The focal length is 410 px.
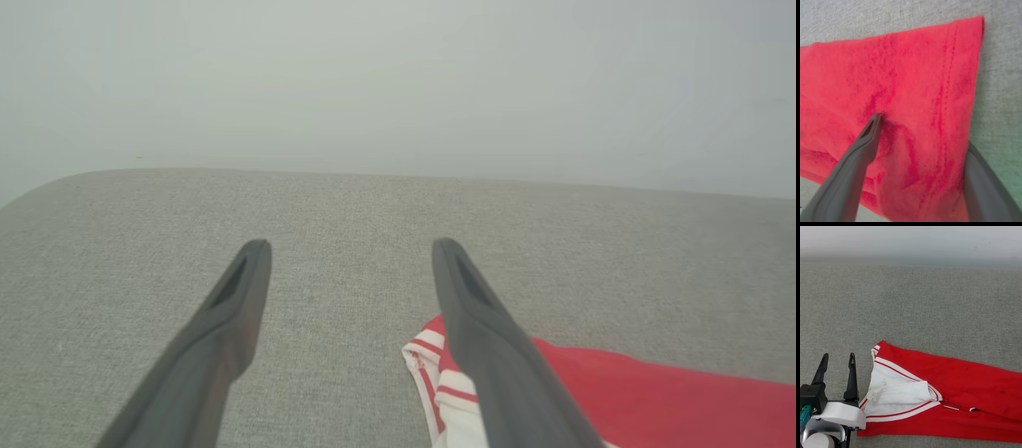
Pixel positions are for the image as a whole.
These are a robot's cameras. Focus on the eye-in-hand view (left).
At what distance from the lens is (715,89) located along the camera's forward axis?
556 mm

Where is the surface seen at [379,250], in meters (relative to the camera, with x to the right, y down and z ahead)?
(-0.015, 0.020, 0.313)

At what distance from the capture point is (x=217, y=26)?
0.50 m

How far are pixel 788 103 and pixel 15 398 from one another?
85.8 cm

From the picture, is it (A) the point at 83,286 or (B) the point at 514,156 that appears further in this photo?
(B) the point at 514,156

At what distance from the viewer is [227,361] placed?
7.7cm

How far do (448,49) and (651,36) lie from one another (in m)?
0.25

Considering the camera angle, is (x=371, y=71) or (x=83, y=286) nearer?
(x=83, y=286)

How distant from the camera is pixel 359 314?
256 mm

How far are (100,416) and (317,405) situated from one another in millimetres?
109

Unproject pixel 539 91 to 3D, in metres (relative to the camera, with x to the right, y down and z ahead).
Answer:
(0.188, -0.176, 0.554)

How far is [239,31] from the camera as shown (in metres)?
0.51

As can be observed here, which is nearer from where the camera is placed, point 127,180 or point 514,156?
point 127,180

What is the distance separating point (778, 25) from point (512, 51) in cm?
33.1

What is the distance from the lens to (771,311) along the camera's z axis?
0.921ft

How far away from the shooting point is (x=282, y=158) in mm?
601

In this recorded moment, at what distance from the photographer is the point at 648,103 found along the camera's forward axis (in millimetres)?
563
